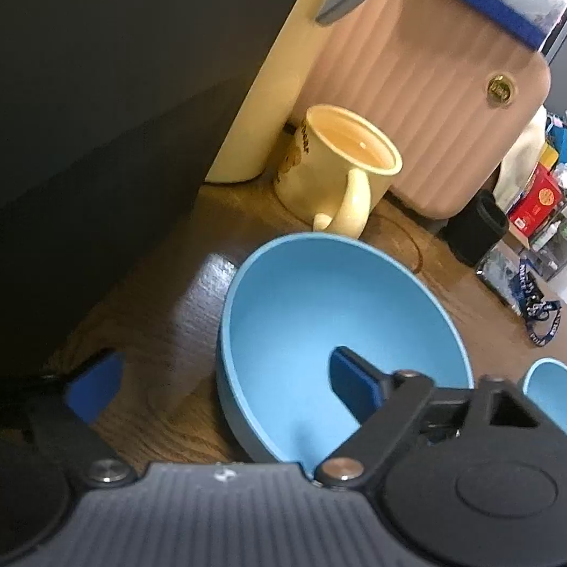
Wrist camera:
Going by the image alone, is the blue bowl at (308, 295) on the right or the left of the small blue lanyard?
left
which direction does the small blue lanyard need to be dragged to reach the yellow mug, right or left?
left
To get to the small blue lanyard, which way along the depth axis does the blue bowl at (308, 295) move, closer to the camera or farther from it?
farther
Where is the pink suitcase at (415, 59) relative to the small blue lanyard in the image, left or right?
left
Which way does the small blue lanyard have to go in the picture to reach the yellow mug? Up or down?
up
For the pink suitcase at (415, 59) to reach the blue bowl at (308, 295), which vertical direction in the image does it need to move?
down
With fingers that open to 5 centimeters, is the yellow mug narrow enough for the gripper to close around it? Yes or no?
no
